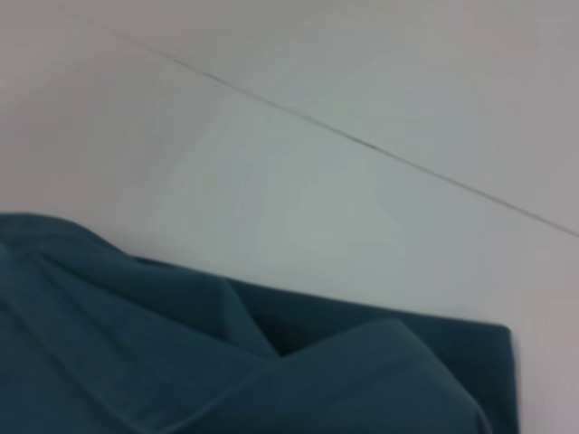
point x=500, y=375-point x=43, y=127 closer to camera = Point x=500, y=375.
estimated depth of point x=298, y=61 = 39 centimeters.
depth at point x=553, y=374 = 28 centimeters.
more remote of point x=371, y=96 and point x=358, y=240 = Point x=371, y=96.
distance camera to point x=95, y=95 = 34 centimeters.
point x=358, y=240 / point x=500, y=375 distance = 10 centimeters.
